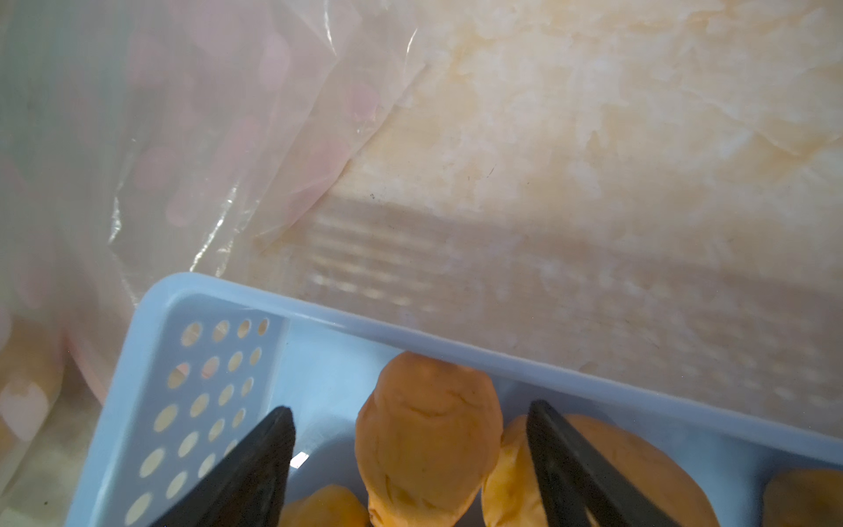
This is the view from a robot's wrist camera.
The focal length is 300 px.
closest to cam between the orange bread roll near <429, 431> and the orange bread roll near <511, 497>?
orange bread roll near <429, 431>
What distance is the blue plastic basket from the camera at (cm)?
12.2
